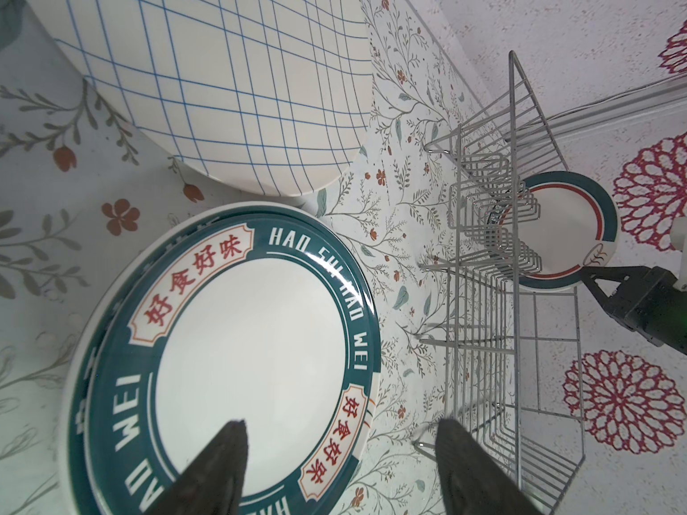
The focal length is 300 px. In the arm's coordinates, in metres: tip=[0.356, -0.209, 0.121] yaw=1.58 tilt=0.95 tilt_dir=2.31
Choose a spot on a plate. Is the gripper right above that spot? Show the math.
Plate: pixel (240, 82)
Spot straight below the gripper: (207, 375)
Offset right in the image ≈ 0.014 m
Offset up in the image ≈ 0.173 m
Image right, in the arm's axes = (cos(yaw), sin(yaw)) = (cos(1.58), sin(1.58)) = (-0.009, 1.000)
Image up, in the arm's axes = (-sin(yaw), cos(yaw)) = (-1.000, -0.009)
Move = offset right * image right + offset up * image up = 0.014 * (-0.009, 1.000) + 0.173 * (-1.000, -0.009) = (-0.173, 0.012) m
New position = tip + move = (0.356, -0.209) + (-0.173, 0.012) = (0.183, -0.197) m
Distance to move = sqrt((-0.173)^2 + 0.012^2) = 0.173 m
Lined up (within 0.02 m)? 0.173 >= 0.02, so no
